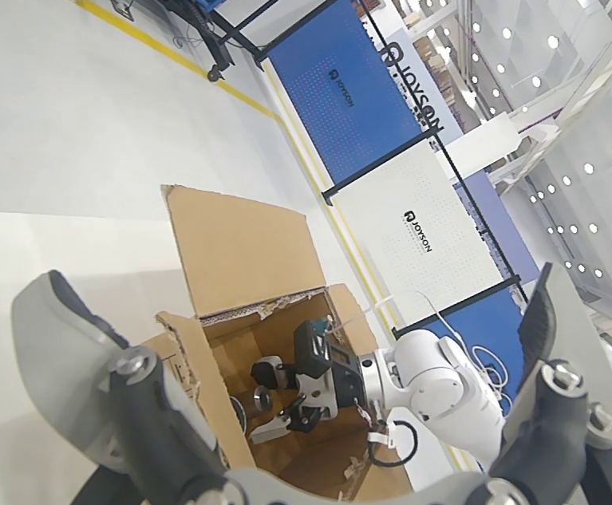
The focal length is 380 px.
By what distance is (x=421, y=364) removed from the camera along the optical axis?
1.624 ft

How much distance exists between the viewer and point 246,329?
64.9 centimetres

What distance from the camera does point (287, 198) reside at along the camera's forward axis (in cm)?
279.9

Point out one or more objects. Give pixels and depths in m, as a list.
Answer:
- box (246, 255): 0.428 m

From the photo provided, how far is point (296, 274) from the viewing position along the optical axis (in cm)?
52.5

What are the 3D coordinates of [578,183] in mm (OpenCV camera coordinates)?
(5101, -1317, 6507)

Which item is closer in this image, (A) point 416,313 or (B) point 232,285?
(B) point 232,285

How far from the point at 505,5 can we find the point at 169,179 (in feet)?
20.768

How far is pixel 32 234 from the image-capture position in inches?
16.75

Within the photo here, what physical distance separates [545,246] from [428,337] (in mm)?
7655

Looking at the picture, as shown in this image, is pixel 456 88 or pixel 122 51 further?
pixel 456 88

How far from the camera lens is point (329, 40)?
3344 mm

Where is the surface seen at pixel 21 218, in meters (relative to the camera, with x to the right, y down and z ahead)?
(-0.293, -0.035, 0.424)

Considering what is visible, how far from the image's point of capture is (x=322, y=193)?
3492 millimetres

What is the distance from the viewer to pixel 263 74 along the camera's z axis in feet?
11.873

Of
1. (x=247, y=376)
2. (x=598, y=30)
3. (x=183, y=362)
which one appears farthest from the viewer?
(x=598, y=30)

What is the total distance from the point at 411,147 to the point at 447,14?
15.178 ft

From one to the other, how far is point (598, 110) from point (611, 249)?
2686 mm
